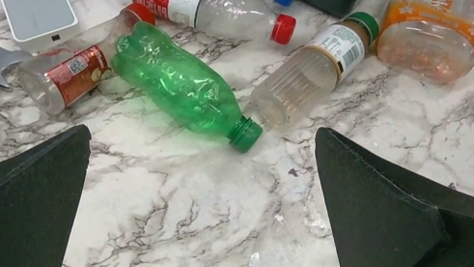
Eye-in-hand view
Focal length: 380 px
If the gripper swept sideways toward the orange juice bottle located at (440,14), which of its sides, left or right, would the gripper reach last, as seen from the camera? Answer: right
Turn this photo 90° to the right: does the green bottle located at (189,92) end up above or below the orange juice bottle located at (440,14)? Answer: above
